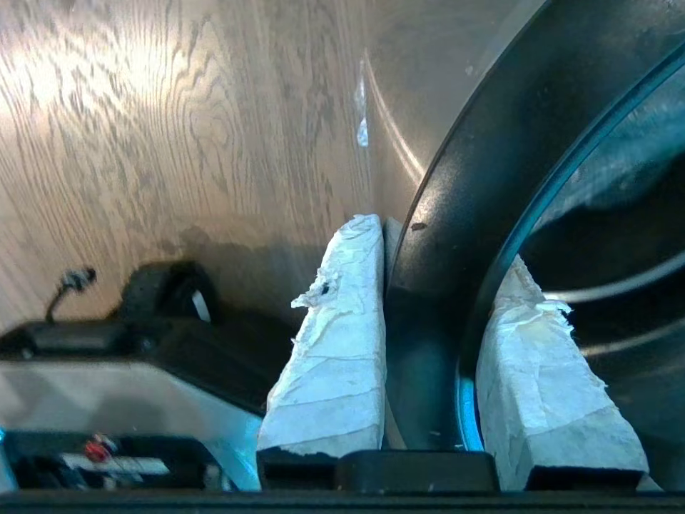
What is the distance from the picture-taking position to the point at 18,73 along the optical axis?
627mm

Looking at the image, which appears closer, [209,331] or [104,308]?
[209,331]

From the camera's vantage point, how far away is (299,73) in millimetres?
544

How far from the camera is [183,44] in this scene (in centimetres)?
56.0

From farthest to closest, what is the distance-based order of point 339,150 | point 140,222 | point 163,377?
point 140,222 > point 339,150 > point 163,377

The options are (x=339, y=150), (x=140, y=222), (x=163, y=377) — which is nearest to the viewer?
(x=163, y=377)

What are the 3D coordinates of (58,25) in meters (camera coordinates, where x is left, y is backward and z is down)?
(0.342, -0.585, -0.280)

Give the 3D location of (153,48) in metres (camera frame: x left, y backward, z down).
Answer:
(0.226, -0.571, -0.250)

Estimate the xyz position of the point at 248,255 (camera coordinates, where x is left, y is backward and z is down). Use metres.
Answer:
(0.134, -0.678, -0.002)

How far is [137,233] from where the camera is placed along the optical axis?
70.6 cm

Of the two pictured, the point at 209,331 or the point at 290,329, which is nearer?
the point at 209,331

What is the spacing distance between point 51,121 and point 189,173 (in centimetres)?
19.8

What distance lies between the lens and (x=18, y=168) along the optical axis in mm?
700

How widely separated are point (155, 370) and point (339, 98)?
355 mm

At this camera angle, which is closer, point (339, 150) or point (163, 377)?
point (163, 377)

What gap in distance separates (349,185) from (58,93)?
1.302ft

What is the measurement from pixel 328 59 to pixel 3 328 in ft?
2.531

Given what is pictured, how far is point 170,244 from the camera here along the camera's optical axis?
70.2 cm

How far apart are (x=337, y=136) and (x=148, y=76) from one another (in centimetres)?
24.5

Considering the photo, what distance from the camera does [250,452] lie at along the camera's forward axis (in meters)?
0.482

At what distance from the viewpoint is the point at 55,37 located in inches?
23.34

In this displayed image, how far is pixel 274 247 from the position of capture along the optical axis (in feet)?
2.168

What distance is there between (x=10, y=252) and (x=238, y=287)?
15.18 inches
